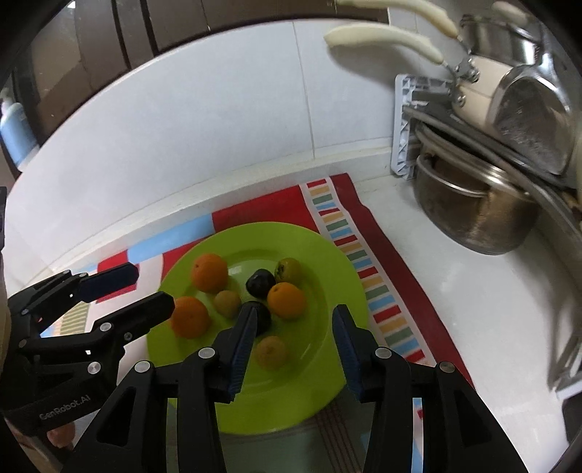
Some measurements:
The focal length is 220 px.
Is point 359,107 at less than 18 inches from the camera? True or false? True.
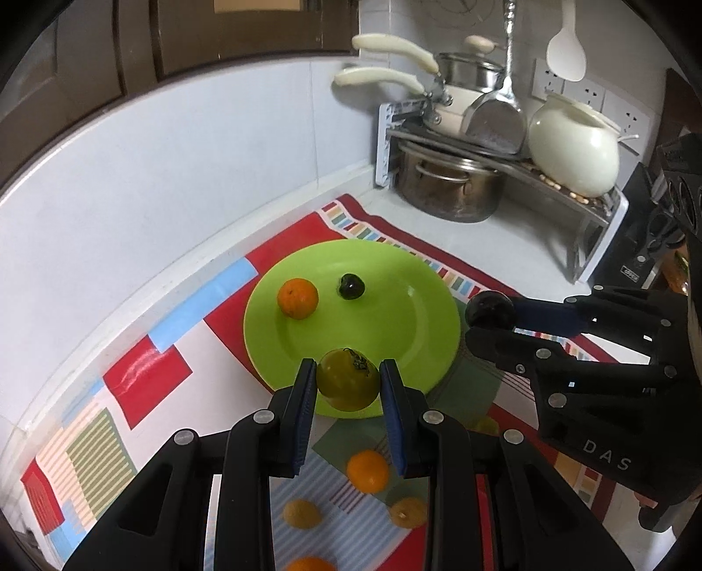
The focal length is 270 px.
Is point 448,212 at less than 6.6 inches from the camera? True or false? False.
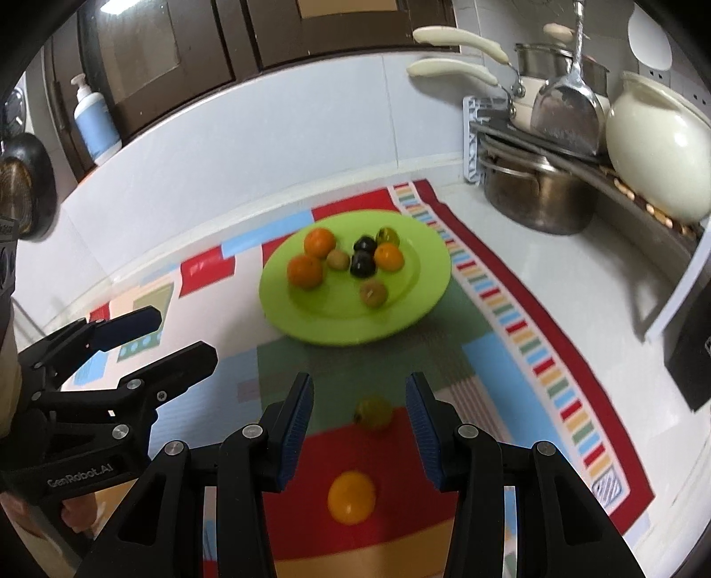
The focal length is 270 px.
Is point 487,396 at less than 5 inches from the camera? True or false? False.
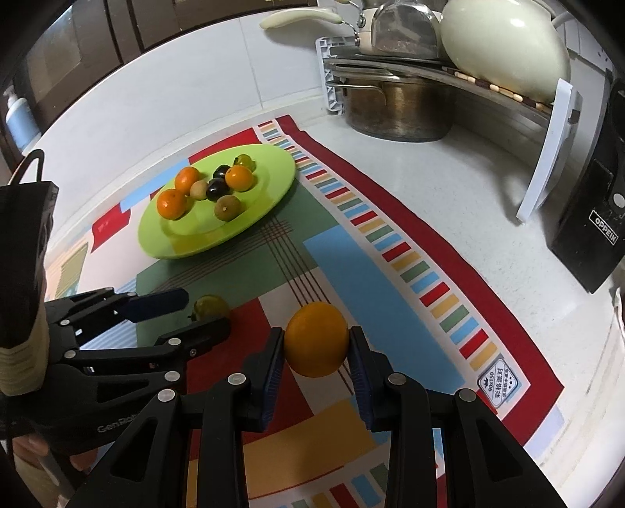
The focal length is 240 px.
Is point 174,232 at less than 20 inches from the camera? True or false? True.
